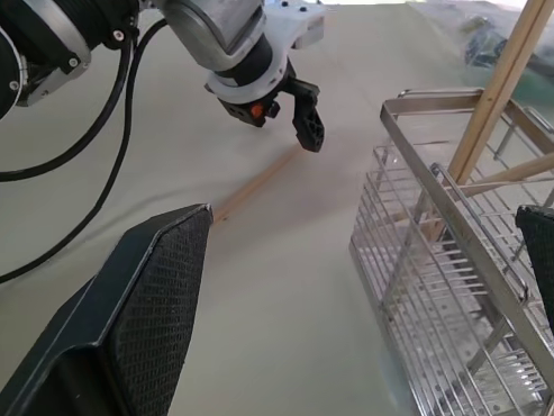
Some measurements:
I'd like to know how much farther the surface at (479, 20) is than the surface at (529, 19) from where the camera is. approximately 0.379m
